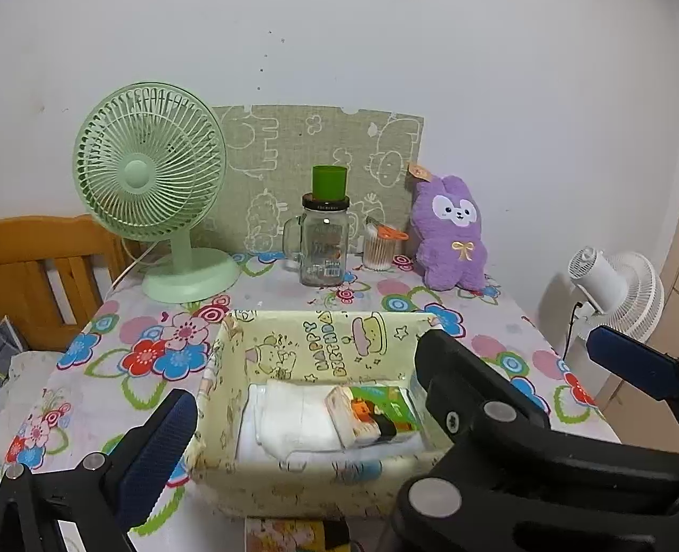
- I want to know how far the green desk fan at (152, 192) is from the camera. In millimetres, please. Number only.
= 340
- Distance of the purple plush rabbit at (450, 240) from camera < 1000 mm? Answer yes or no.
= yes
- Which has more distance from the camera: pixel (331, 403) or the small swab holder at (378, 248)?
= small swab holder at (378, 248)
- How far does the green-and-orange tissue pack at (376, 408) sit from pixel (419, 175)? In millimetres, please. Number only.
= 451
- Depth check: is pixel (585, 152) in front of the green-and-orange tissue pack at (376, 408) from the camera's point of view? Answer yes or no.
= no
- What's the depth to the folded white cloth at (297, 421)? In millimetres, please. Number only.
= 251
